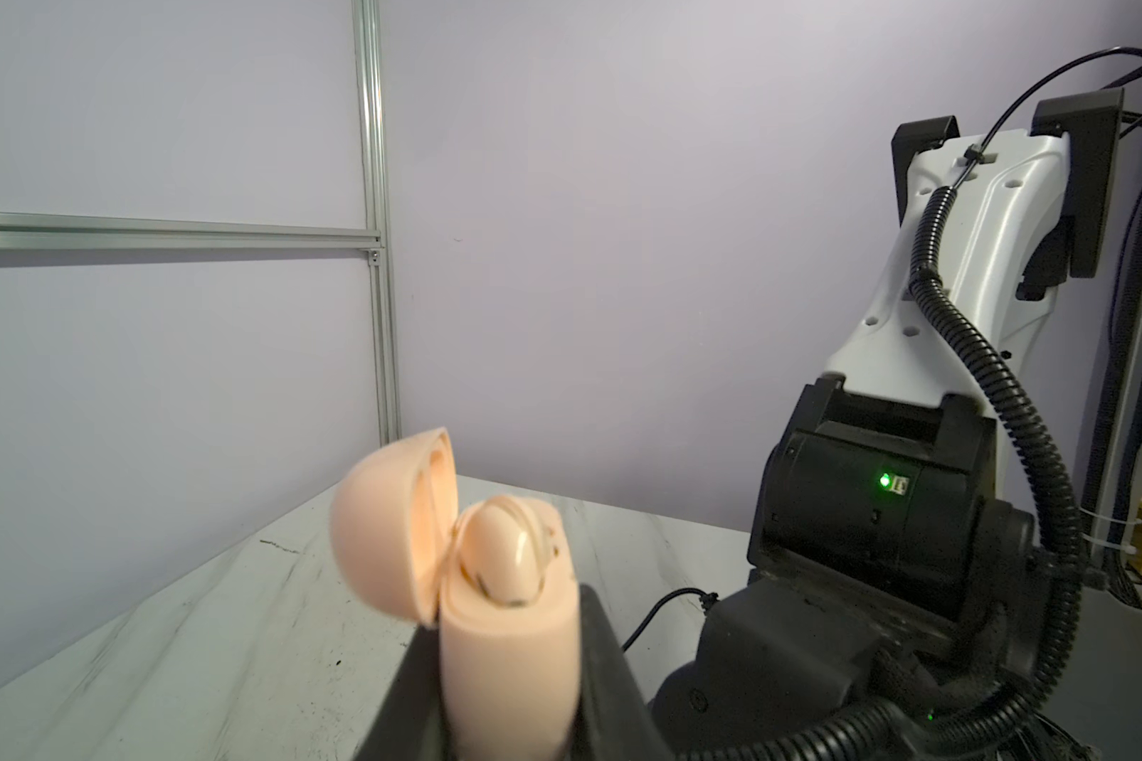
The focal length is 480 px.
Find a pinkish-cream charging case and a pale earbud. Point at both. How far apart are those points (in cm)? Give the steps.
Pinkish-cream charging case: pixel (411, 549), depth ≈ 6.9 cm
Pale earbud: pixel (506, 546), depth ≈ 6.9 cm
Difference in the image plane ≈ 1.4 cm
Depth difference = 6.9 - 6.9 = 0.0 cm
Distance = sqrt(difference in the image plane^2 + depth difference^2) = sqrt(1.4^2 + 0.0^2) = 1.4 cm
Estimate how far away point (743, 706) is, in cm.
14.9
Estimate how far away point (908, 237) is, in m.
0.261
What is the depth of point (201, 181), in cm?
59.3
